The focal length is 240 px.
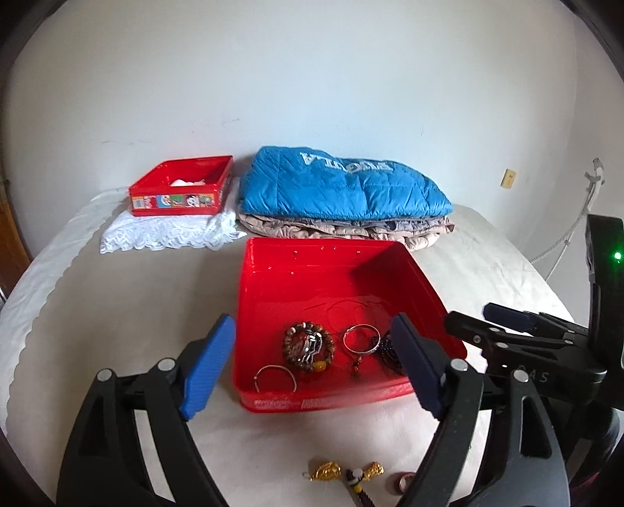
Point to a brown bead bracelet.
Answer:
(308, 347)

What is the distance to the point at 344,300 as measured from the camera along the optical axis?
1.162ft

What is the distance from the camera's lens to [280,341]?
0.937ft

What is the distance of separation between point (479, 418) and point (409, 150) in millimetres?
746

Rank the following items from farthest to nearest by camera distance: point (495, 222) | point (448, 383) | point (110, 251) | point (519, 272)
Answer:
point (495, 222) > point (519, 272) > point (110, 251) > point (448, 383)

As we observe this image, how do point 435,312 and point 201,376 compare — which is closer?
point 201,376

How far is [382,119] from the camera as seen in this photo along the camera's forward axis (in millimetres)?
619

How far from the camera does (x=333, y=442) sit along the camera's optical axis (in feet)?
0.619

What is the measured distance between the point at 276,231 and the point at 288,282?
120 millimetres

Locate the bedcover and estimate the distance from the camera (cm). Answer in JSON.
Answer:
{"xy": [137, 312], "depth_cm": 27.3}

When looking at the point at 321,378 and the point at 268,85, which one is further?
the point at 268,85

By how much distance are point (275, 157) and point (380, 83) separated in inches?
15.88

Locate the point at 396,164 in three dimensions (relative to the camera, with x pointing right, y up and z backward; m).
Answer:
(0.214, 0.238, -0.561)

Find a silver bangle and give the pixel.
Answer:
(275,377)

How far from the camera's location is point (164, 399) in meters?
0.051

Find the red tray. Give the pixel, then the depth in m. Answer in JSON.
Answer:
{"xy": [269, 273], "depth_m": 0.380}

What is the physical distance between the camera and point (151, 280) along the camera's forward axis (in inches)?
12.91

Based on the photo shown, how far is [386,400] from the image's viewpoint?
231mm

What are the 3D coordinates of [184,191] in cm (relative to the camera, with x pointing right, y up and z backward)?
(-26.5, 13.5, -43.1)

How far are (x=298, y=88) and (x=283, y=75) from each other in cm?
5.9

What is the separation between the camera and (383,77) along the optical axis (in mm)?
536
